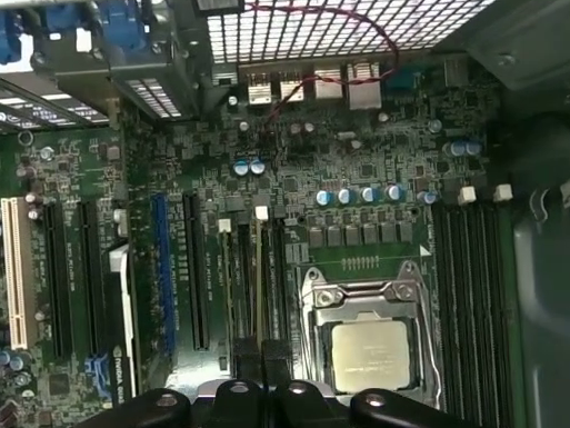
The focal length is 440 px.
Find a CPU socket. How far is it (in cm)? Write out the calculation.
Position in the image: (367, 345)
Edge pixels: (304, 342), (431, 333)
Span in pixels = sqrt((431 - 304)**2 + (342 - 333)**2) = 127 px
True span ~ 7.4 cm
Depth = focal length * true span / span in pixels = 440 * 7.4 / 127 = 25.6 cm
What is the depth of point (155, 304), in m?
0.22
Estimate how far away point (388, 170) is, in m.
0.26
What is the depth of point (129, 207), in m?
0.19
